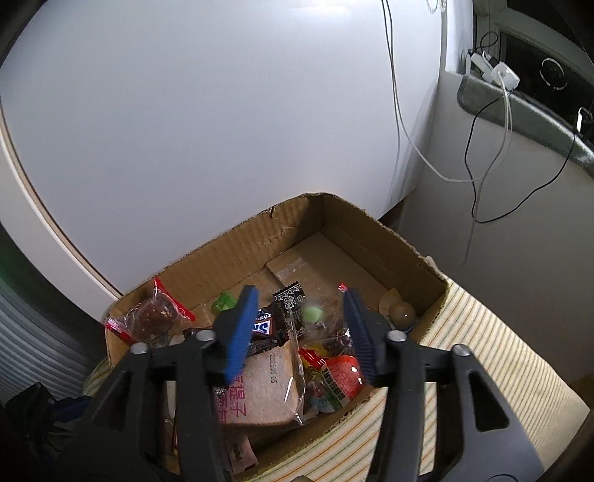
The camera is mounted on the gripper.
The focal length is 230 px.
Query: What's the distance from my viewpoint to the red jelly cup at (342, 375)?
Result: 13.4 centimeters
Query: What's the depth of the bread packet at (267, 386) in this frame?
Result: 13.1 centimeters
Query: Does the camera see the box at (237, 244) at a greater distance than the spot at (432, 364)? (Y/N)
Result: Y
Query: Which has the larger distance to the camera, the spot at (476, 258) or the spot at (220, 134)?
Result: the spot at (476, 258)
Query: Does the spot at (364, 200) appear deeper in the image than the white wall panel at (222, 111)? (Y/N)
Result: Y
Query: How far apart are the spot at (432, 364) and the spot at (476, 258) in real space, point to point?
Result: 57.3 centimeters
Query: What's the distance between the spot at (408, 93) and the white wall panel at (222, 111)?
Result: 31.0 centimeters
